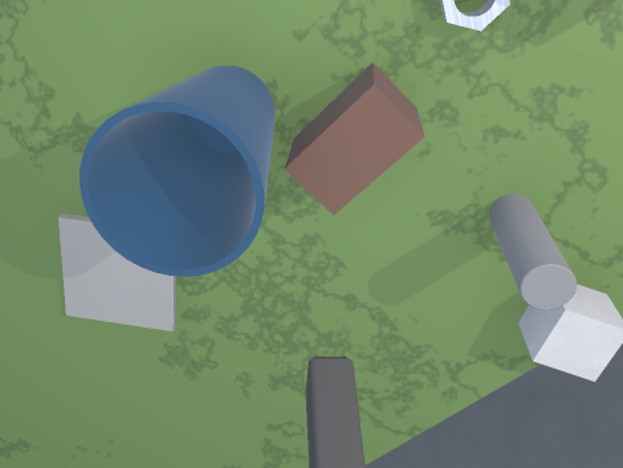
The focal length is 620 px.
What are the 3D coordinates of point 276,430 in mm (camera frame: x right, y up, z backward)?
(-23, -124, -394)

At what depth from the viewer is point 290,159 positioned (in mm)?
270

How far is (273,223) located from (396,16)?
0.120 meters

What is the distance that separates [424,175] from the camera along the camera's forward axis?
0.309 meters

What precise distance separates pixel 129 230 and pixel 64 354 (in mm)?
191

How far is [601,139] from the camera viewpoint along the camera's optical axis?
0.295 m

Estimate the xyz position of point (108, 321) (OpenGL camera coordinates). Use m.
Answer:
(-0.120, -0.052, -0.360)

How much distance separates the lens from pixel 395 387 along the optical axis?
1.217 ft

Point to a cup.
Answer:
[183,173]

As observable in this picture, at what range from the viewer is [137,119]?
0.756ft

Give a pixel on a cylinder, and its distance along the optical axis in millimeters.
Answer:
(532, 253), 258 millimeters

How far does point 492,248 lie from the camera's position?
12.77 inches

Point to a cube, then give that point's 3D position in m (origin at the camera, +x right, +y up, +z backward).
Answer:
(575, 333), at (0.126, -0.047, -0.305)

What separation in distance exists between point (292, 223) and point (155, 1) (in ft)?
0.420

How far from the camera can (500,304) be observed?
13.35 inches

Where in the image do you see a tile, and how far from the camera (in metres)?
[112, 281], 0.347 metres

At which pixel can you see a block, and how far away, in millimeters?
(354, 139), 259 millimeters

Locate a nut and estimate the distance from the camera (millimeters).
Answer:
(488,8), 261 millimeters

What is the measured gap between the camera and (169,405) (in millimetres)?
393
